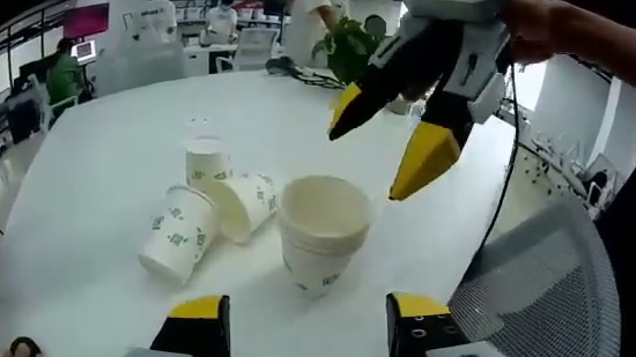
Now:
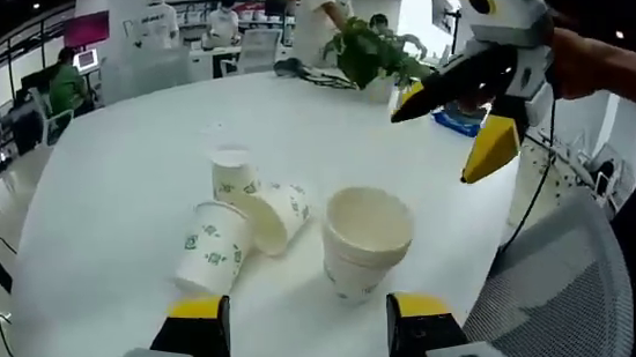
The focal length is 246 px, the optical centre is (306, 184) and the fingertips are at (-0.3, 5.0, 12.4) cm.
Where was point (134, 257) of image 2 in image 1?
[110, 238]
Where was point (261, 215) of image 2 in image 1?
[227, 202]
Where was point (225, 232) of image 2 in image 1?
[189, 216]
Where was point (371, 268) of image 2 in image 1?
[326, 256]
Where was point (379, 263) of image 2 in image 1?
[335, 252]
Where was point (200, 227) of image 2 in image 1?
[167, 209]
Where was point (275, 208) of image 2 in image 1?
[240, 195]
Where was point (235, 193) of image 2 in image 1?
[205, 180]
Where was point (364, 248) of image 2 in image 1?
[311, 234]
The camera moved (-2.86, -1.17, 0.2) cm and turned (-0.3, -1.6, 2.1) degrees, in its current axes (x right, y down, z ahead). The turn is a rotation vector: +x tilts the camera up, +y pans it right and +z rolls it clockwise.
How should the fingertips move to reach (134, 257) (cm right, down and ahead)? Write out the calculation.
Match in image 1: (110, 238)
Lens distortion: too large to triangulate
Depth by eye ~ 23.8 cm
Right of the camera ~ -21.1 cm
Down from the camera ~ 9.0 cm
Offset = (right, down, depth) - fingertips = (-21.1, 9.0, 23.8) - (-0.3, 5.0, 12.4) = (-20.8, 4.0, 11.4) cm
Between the fingers? no
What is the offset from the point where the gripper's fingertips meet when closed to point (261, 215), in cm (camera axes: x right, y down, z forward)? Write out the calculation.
Match in image 1: (227, 202)
Lens distortion: too large to triangulate
Depth by eye ~ 24.3 cm
Right of the camera = (x - centre x) * depth / focal length = (261 - 306) * 24.3 / 246 = -4.4 cm
Down from the camera = (y - centre y) * depth / focal length = (215 - 184) * 24.3 / 246 = 3.1 cm
Offset = (right, down, depth) - fingertips = (-4.4, 3.1, 24.3) - (-0.3, 5.0, 12.4) = (-4.1, -1.9, 11.9) cm
Between the fingers? no
